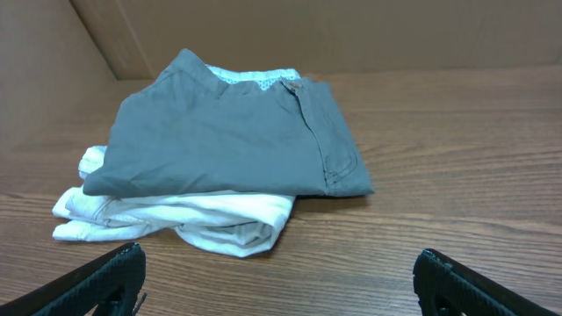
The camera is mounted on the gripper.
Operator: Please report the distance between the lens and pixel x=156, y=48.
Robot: 0.617 m.
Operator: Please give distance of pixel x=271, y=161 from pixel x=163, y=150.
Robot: 0.110 m.
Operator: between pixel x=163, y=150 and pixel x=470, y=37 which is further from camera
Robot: Pixel x=470, y=37.
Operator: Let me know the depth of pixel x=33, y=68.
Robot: 0.524 m.
